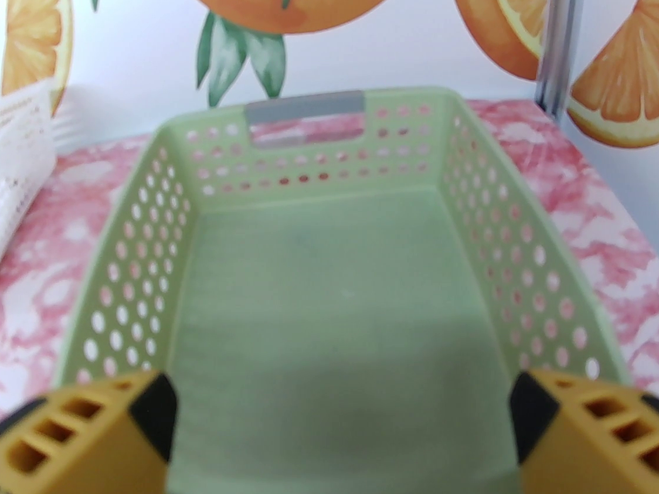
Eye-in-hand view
(1) Tell me whether the jaws would still fall short of the green basket @ (342, 307) once pushed 21 cm along their axis. Reply YES or NO.
Solution: NO
(2) depth of the white perforated plastic basket @ (24, 157)
Round it.
Solution: 30 cm
(3) How far must I translate sideways so my jaws align with the white perforated plastic basket @ (24, 157)? Round it.
Solution: 34 cm to the left
